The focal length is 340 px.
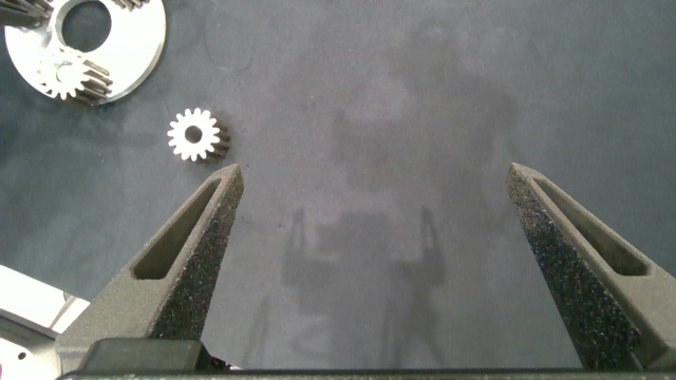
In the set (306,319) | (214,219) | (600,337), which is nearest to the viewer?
(600,337)

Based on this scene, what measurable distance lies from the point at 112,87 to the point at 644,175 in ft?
1.504

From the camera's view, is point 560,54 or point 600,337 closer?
point 600,337

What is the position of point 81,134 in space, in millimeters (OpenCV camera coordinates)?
(-232, -50, 302)

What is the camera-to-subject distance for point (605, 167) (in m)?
0.284

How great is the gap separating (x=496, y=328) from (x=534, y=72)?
0.715ft

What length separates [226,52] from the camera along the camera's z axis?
301 millimetres

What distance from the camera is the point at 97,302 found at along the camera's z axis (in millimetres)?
72

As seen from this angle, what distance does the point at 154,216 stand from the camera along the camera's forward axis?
29.6 cm

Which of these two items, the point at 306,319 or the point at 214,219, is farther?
the point at 306,319

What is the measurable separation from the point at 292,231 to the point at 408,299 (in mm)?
112

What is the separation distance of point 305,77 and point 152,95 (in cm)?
13.7

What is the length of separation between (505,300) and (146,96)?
1.163 feet

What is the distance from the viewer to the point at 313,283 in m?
0.288

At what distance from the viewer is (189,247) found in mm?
86

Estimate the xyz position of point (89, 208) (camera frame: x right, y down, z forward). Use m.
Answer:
(-0.222, 0.016, 0.298)

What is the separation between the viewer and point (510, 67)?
11.45 inches

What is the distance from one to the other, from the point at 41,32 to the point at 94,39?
0.041m

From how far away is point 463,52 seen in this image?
293mm

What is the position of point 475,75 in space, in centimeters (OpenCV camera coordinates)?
(11.4, -9.8, 29.2)

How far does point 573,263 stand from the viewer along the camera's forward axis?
0.287 feet

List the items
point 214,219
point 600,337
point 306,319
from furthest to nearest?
point 306,319
point 214,219
point 600,337

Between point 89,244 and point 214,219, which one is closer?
point 214,219
